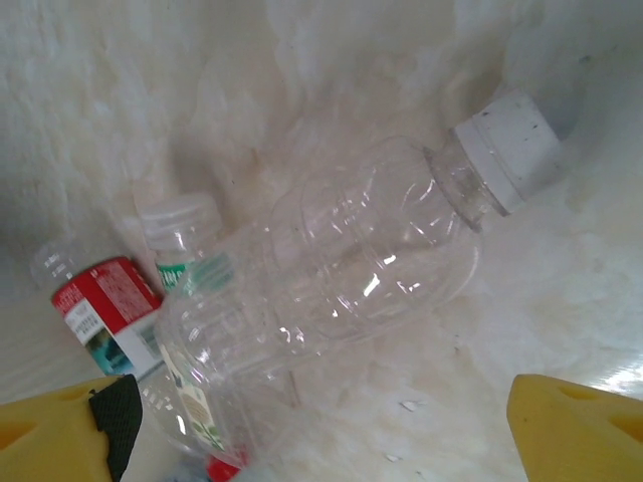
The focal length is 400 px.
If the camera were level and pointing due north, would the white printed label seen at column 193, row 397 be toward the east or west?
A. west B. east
A
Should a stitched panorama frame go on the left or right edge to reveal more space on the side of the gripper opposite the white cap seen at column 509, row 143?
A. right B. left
B
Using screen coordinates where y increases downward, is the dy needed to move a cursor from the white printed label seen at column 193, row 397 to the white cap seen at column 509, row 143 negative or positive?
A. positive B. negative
B
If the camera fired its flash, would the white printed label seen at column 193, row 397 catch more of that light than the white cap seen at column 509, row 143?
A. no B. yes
A
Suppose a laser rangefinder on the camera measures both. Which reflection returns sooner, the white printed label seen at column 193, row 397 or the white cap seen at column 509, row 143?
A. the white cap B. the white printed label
A
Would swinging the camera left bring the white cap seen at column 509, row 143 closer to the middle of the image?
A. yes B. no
B
